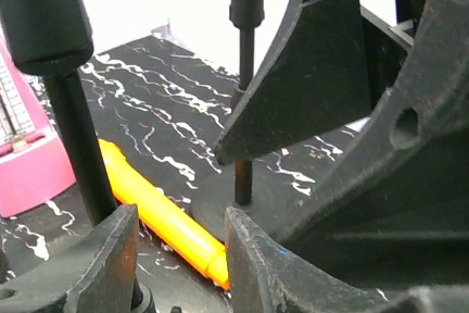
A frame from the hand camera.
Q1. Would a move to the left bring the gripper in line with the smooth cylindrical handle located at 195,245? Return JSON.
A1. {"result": false}

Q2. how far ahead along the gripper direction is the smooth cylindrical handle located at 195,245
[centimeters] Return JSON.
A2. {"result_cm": 10.5}

